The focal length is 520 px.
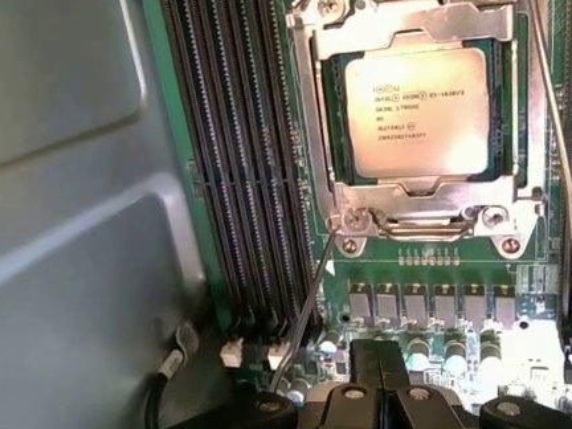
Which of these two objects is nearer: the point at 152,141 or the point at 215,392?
the point at 152,141

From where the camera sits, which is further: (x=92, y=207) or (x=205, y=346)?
(x=205, y=346)

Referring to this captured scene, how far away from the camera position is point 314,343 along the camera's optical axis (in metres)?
0.204

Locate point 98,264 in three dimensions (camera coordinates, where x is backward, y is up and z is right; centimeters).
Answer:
(-16.8, -1.5, -5.8)

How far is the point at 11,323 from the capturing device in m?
0.136

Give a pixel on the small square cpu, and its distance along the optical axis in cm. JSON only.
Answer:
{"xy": [417, 109], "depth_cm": 15.7}

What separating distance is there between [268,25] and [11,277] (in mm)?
103

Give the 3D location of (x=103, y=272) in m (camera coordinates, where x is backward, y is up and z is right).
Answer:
(-0.170, -0.018, -0.057)

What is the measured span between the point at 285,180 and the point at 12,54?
8.9 centimetres

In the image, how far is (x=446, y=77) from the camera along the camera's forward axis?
15.1 centimetres

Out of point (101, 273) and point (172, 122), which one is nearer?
point (101, 273)

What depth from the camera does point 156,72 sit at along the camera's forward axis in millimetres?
189

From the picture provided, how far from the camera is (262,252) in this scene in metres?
0.205

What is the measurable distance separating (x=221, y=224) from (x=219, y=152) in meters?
0.028

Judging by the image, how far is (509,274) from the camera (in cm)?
17.4

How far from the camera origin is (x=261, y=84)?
0.585 ft

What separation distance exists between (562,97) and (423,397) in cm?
9.9

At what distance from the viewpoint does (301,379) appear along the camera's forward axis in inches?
8.83
